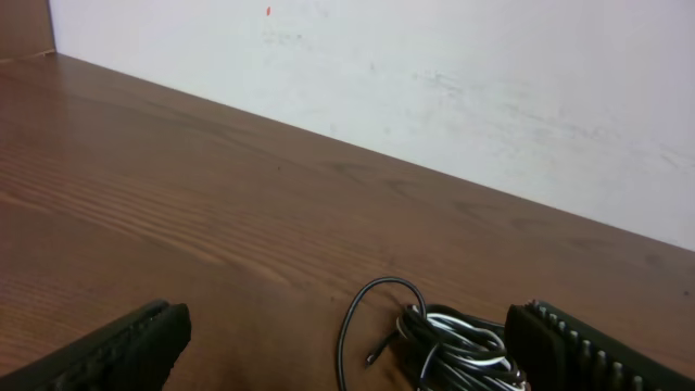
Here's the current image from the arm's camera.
Question: Measure the spot at pixel (184, 150) to the spot at pixel (103, 210), straight line.
a: 30.9cm
b: 14.7cm
c: 65.3cm
d: 137.8cm
Answer: b: 14.7cm

Question: Camera-wise, the spot at pixel (184, 150) or the spot at pixel (610, 116), which is closer?
a: the spot at pixel (184, 150)
b: the spot at pixel (610, 116)
Answer: a: the spot at pixel (184, 150)

Question: Based on this photo, what's the distance between the spot at pixel (1, 126) and the spot at pixel (671, 175)?
a: 94.8cm
b: 211.3cm
c: 315.4cm
d: 141.5cm
Answer: a: 94.8cm

Question: Can you tell if the spot at pixel (618, 89) is more than 110cm away from the camera?
a: No
b: Yes
Answer: a: No

Question: Tell me how far into the scene the spot at pixel (518, 160) sits, measured from the camera.
a: 60.1cm
b: 123.2cm
Answer: a: 60.1cm

Question: how far is the spot at pixel (618, 89) from the spot at pixel (610, 116) in real life
a: 4.2cm
b: 2.1cm
c: 8.2cm
Answer: a: 4.2cm

